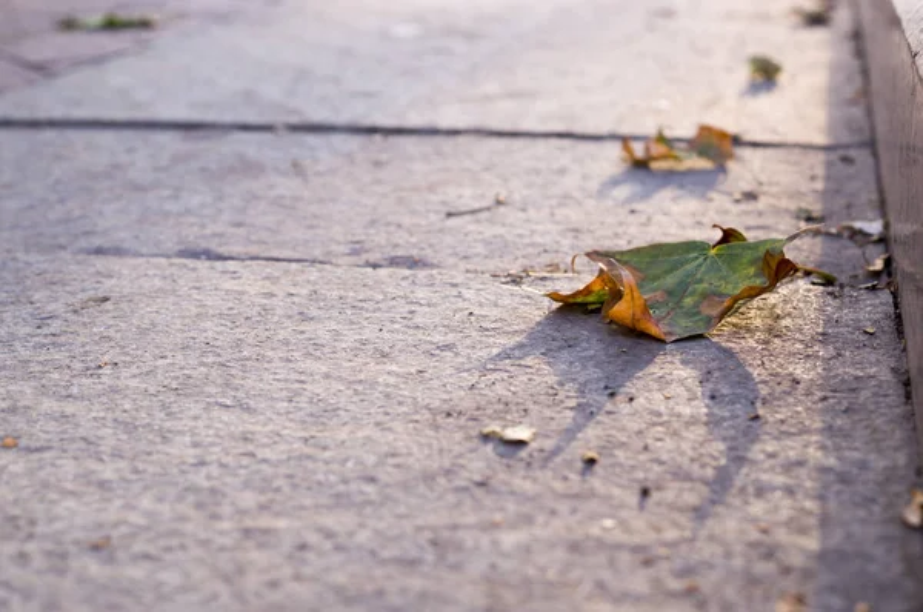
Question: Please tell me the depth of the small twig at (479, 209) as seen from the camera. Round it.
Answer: Roughly 78 cm

